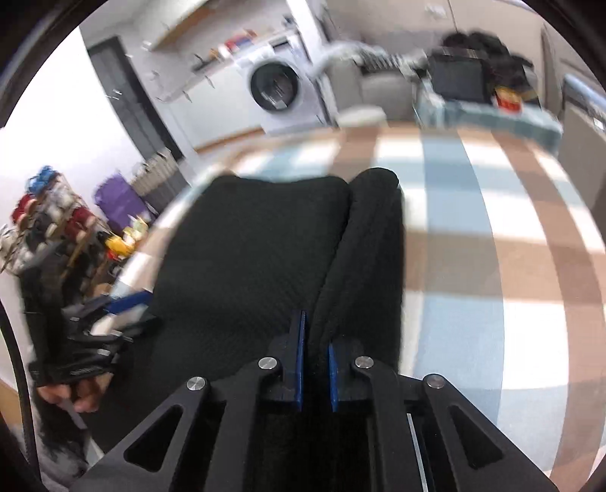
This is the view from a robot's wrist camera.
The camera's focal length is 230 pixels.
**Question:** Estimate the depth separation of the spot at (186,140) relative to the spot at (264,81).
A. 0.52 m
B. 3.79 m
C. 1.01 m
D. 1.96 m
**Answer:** C. 1.01 m

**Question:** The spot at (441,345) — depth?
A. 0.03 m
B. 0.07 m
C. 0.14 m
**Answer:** C. 0.14 m

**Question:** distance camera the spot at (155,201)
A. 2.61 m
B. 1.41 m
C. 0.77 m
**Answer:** B. 1.41 m

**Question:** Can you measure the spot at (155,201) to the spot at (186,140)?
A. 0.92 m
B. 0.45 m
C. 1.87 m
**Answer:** C. 1.87 m

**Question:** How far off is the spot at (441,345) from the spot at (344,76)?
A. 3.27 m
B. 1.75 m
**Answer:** B. 1.75 m

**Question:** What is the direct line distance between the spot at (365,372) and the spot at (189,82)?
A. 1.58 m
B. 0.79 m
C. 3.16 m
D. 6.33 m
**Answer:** C. 3.16 m

